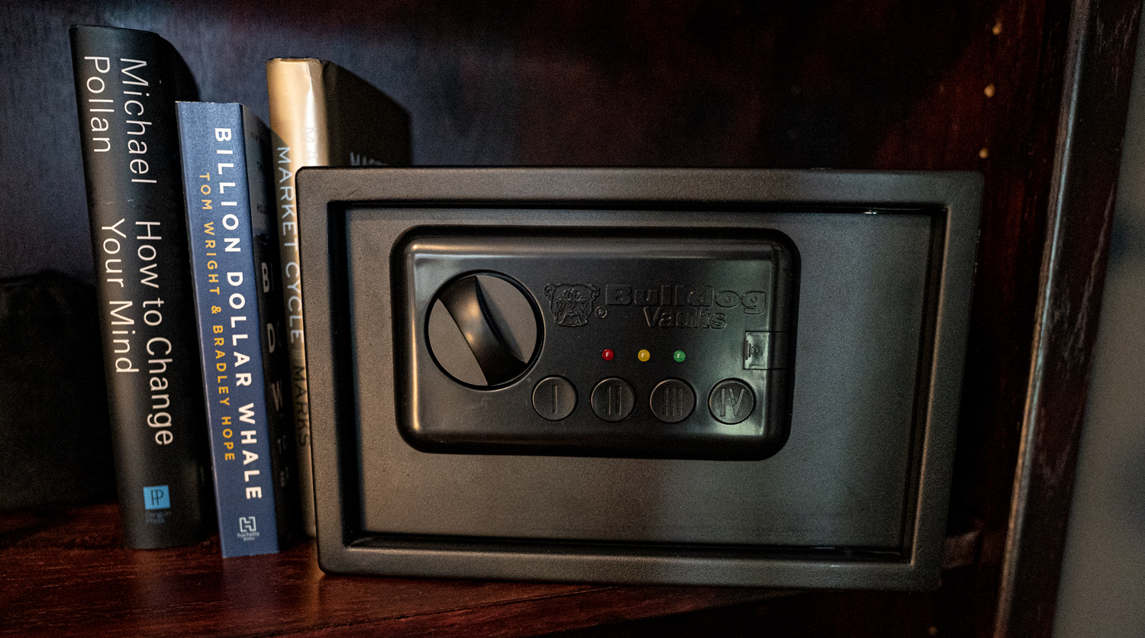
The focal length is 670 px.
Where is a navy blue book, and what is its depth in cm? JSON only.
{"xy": [238, 322], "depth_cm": 32.0}
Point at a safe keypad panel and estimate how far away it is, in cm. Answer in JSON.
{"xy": [595, 342], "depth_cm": 30.3}
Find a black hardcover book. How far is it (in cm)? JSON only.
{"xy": [144, 278], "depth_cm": 32.0}
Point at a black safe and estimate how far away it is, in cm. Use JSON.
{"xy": [638, 370], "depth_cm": 30.4}
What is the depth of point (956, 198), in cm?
28.1
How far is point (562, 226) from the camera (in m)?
0.298
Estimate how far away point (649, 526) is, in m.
0.309
